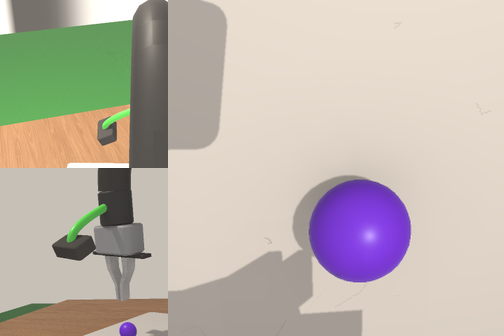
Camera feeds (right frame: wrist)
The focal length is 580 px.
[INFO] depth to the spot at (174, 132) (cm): 18.7
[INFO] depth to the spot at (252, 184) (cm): 19.8
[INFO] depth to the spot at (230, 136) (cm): 18.9
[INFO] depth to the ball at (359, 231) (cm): 17.4
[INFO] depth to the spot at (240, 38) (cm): 17.4
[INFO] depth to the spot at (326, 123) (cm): 18.9
